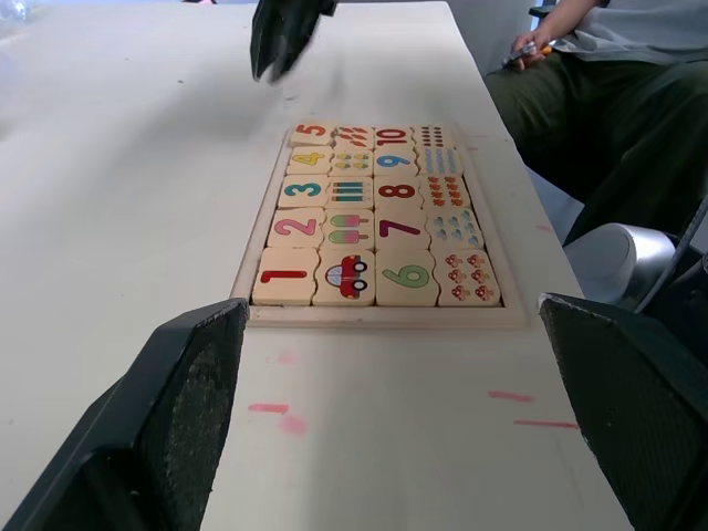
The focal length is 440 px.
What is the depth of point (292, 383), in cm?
17.1
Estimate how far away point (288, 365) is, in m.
0.177
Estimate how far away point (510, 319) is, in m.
0.191
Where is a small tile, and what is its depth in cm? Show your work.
Position in the image: (345, 276)
Edge pixels: (315, 278), (375, 278)
Span in the image = 375 - 315 = 60 px
True span ≈ 2.8 cm
Distance = focal length × true span / span in the image = 440 × 2.8 / 60 = 20.5 cm
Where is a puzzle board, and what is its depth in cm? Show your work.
Position in the image: (374, 232)
Edge pixels: (254, 224), (493, 226)
Span in the image = √((493 - 254)² + (226 - 224)²) = 239 px
True span ≈ 13.2 cm
Distance = focal length × true span / span in the image = 440 × 13.2 / 239 = 24.3 cm
